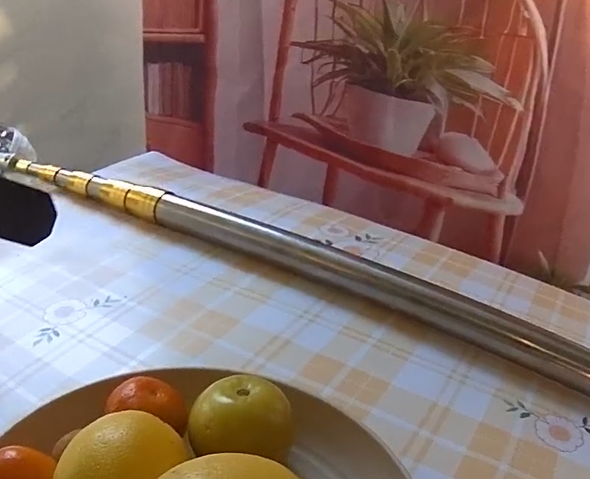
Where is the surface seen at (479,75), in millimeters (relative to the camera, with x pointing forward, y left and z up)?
(695, -238, 223)

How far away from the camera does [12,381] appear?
29.2 centimetres

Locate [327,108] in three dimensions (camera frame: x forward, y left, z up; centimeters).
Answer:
(85.1, -5.0, 20.2)

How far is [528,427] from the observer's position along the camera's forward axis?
0.287m

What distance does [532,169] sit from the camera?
698 mm

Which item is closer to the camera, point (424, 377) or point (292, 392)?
point (292, 392)

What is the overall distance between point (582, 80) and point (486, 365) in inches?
18.13

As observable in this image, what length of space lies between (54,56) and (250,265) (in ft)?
3.420

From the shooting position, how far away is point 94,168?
1.332 m

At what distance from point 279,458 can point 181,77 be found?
881 millimetres

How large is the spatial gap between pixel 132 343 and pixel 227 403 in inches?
4.93

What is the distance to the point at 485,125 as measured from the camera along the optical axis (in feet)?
2.346

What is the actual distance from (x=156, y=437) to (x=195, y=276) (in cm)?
22.8

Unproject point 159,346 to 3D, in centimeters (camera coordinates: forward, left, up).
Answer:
(33.1, 8.2, -6.3)

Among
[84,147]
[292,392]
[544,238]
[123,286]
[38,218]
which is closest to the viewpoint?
[38,218]

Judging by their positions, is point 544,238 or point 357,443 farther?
point 544,238

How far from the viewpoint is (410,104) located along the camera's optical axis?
76.8 cm

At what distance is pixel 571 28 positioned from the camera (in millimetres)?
599

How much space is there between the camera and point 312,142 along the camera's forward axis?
35.04 inches

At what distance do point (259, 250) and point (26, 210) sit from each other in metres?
0.267

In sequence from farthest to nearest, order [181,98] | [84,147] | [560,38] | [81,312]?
[84,147], [181,98], [560,38], [81,312]

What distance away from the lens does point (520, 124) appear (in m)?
0.687

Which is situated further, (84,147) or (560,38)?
(84,147)
